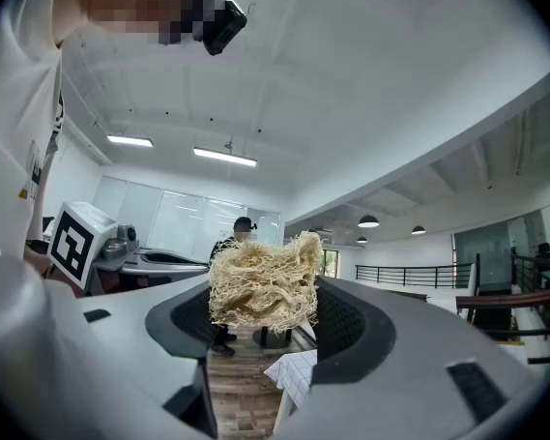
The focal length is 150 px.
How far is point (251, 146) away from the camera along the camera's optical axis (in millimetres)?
3187

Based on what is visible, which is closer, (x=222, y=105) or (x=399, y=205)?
(x=222, y=105)

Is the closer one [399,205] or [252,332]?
[252,332]

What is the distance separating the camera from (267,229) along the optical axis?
3.926 metres

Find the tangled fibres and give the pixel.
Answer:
(263, 288)

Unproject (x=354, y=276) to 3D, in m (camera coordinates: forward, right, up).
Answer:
(7.985, 4.713, -3.392)

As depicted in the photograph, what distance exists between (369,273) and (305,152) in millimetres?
7478

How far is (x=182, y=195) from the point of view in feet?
11.003

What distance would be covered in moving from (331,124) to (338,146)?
648mm

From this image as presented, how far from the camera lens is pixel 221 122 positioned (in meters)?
2.647

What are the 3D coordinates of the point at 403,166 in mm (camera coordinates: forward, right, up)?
(1110, 1256, 490)

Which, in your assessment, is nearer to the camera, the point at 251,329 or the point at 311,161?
the point at 251,329

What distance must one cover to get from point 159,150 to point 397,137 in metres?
5.143

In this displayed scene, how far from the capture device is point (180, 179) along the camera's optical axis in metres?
3.379

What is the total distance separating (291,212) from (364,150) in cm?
246.7

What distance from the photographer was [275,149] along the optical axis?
10.519 ft

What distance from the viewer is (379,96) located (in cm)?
126.0

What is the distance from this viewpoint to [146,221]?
9.640 feet
